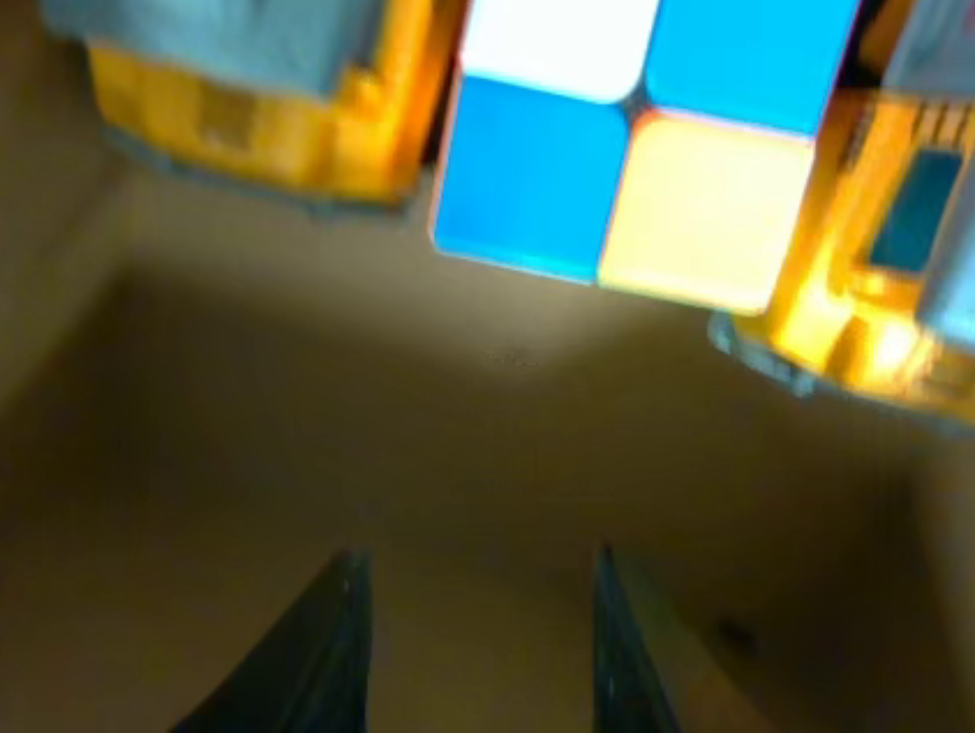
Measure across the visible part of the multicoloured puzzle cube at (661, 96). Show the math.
Physical size ≈ 5.0 cm
Edge pixels: (461, 58), (817, 126)
Size in the image = √((817 − 461)² + (126 − 58)²) = 362 px
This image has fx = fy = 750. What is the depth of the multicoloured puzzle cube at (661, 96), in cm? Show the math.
Depth = focal length × physical size / size in the image = 750 × 5.0 / 362 = 10.4 cm
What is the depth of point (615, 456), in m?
0.174
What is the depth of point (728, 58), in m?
0.101
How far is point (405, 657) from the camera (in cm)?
15.1
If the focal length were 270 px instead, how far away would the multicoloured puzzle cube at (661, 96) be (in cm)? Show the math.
Depth = focal length × physical size / size in the image = 270 × 5.0 / 362 = 3.7 cm
